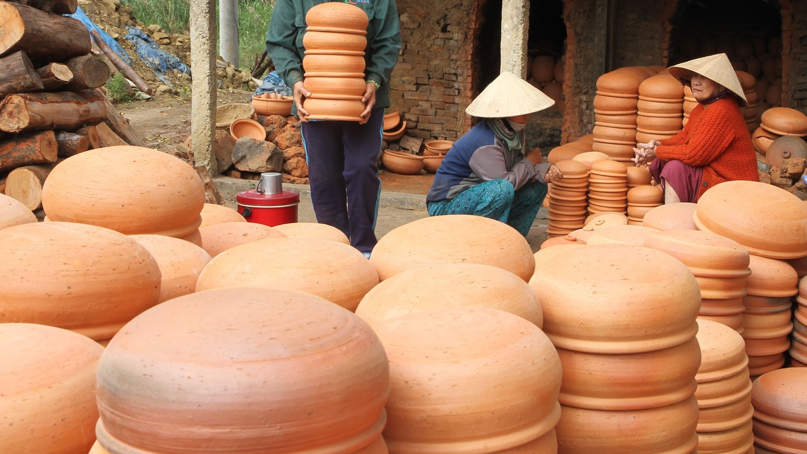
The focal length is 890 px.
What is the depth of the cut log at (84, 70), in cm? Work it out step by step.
Opposite edges: (68, 67), (109, 67)
Real size ≈ 30.3 cm
Size in the image = 109 - 68 = 41 px
Distance from the camera = focal length * real size / size in the image = 890 * 30.3 / 41 = 657.7 cm
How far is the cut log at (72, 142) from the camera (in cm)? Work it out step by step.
Opposite edges: (57, 144), (89, 144)
Real size ≈ 22.8 cm
Size in the image = 89 - 57 = 32 px
Distance from the camera = focal length * real size / size in the image = 890 * 22.8 / 32 = 634.1 cm
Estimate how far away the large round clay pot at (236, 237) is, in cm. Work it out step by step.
Opposite edges: (202, 248), (275, 228)
Real size ≈ 30.6 cm
Size in the image = sqrt((275 - 202)^2 + (248 - 228)^2) = 76 px
Distance from the camera = focal length * real size / size in the image = 890 * 30.6 / 76 = 358.3 cm
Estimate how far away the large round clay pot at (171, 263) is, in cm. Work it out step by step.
Opposite edges: (130, 236), (194, 291)
Real size ≈ 27.4 cm
Size in the image = sqrt((194 - 130)^2 + (291 - 236)^2) = 84 px
Distance from the camera = focal length * real size / size in the image = 890 * 27.4 / 84 = 290.3 cm
